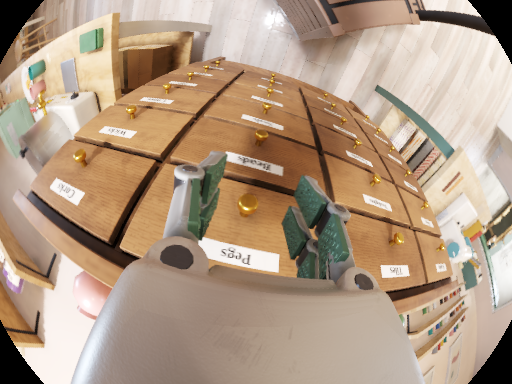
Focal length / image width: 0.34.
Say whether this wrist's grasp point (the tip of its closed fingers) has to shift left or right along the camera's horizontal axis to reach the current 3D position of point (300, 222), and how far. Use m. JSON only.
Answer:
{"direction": "right", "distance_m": 0.033}

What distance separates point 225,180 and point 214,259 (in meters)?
0.103

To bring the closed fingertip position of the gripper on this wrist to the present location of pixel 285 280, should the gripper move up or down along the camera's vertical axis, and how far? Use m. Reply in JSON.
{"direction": "down", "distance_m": 0.018}

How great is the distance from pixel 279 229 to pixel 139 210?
0.531 ft

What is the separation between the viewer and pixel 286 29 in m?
0.735

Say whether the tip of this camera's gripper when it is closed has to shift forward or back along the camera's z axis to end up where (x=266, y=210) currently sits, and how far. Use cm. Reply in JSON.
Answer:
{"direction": "forward", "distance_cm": 7.8}

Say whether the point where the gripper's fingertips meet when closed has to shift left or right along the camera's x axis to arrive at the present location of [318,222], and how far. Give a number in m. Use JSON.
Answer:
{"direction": "right", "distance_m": 0.040}

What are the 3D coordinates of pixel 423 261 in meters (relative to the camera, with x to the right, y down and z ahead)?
(0.360, 0.149, 0.222)

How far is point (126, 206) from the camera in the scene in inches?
6.27

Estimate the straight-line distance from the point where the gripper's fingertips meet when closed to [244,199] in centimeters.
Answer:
4.9

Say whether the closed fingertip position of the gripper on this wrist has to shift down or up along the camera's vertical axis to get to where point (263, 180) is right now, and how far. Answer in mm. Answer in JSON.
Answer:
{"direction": "up", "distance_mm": 23}

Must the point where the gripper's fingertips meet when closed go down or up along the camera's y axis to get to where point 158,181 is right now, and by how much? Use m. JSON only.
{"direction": "up", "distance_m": 0.020}

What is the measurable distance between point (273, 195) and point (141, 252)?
0.170m

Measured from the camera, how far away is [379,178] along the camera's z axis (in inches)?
11.55

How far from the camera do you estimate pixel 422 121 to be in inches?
20.22

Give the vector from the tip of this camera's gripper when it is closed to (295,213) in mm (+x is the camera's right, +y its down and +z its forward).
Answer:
(31, 11, 8)

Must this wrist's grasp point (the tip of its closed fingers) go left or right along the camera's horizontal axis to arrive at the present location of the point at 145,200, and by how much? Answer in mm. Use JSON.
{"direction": "left", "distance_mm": 128}

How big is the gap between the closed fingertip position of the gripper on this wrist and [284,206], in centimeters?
9.6

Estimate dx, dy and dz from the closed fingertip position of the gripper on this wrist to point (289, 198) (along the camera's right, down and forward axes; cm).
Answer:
(4.4, 0.2, 9.9)

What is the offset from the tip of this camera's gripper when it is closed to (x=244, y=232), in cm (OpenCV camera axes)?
(-1.3, 3.7, 5.2)
